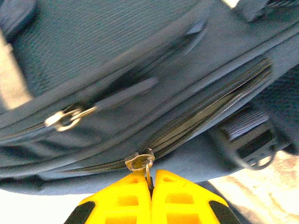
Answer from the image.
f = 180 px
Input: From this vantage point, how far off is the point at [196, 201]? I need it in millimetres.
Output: About 63 millimetres from the camera.
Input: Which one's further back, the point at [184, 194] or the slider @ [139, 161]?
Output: The slider @ [139, 161] lies farther out.
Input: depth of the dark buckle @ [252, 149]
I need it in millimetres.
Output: Maybe 119 millimetres.
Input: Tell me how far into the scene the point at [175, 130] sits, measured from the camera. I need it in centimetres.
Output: Looks like 10.5 centimetres.
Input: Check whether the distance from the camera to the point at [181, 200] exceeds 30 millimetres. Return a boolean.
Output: True
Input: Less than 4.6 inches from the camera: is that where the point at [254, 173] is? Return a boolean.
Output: False
